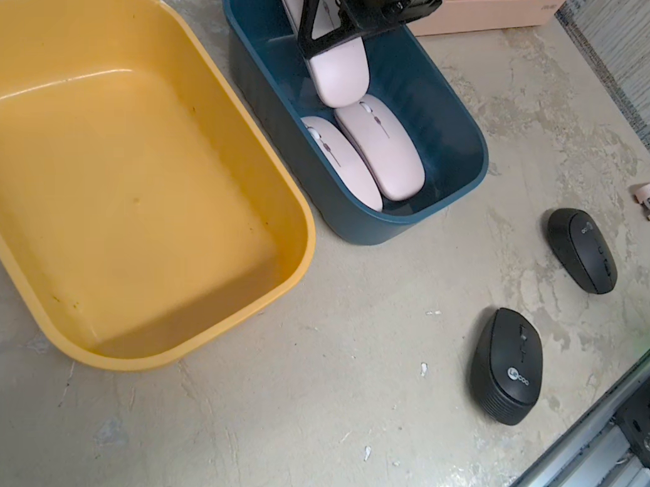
Which image half, left or right, should the arm drop a lid in so it is on the other side from the matte black oval mouse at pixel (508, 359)?
Answer:
left
Suppose the arm on whichever side of the frame is closer handles the yellow bin at pixel (131, 192). Is that the right-side arm?
Answer:
no
